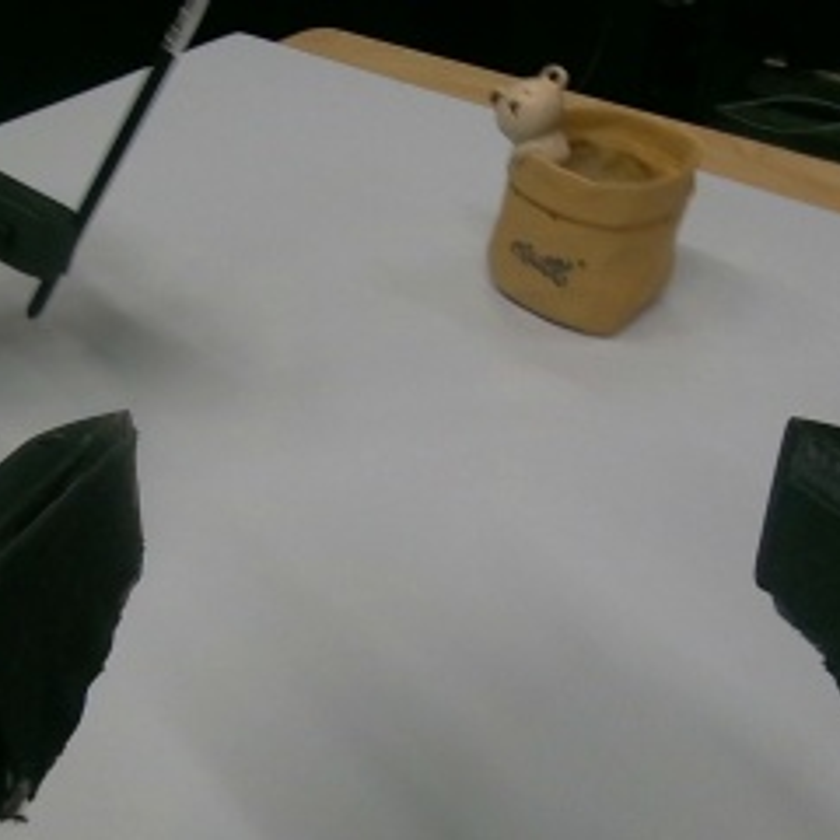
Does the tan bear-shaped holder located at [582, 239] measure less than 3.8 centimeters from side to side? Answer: No
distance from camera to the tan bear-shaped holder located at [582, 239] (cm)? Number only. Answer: 31.5
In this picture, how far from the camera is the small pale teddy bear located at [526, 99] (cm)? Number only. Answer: 30.4
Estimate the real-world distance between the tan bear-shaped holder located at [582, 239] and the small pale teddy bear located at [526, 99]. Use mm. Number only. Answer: 60
